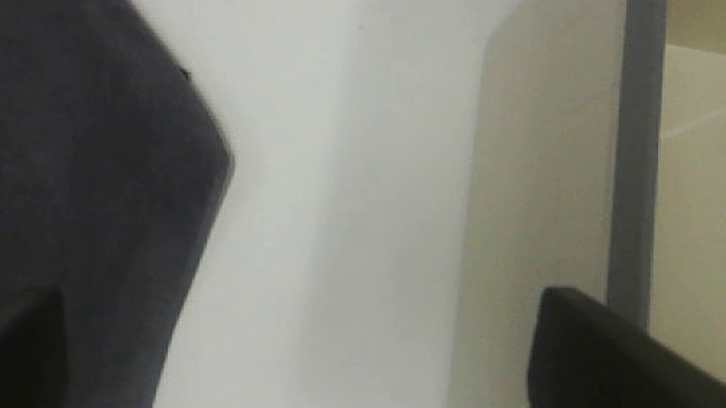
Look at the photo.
How far ahead along the tool axis is the beige bin at 558,235 from the TCP? Use m.
=> 0.157
You're trying to reach the beige bin at 558,235. Move left or right?
=> right
